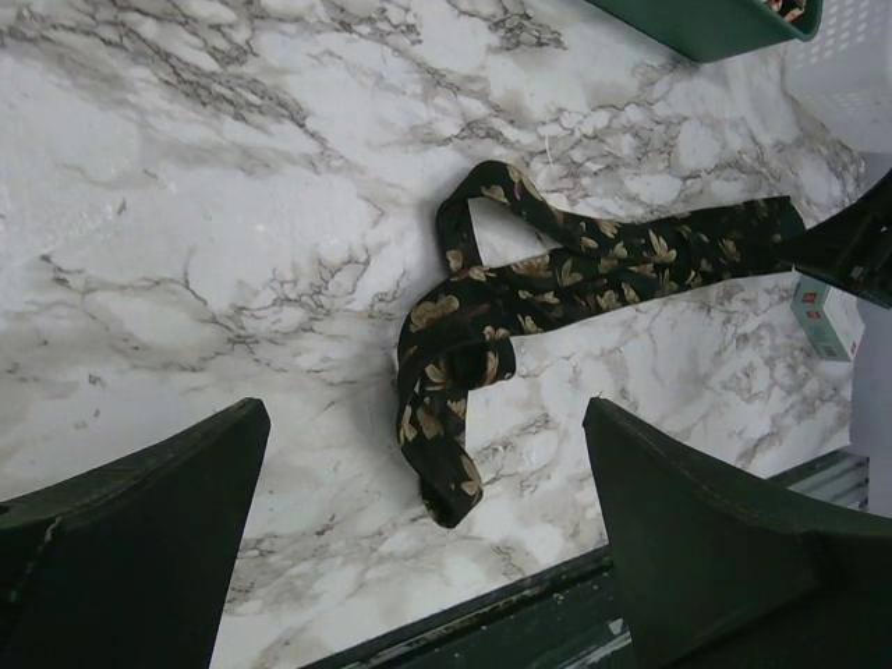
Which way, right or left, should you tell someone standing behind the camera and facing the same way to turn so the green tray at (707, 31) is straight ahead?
Right
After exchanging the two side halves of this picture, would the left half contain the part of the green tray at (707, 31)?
Yes
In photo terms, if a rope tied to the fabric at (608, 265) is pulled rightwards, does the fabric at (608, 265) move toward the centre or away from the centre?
Away from the centre
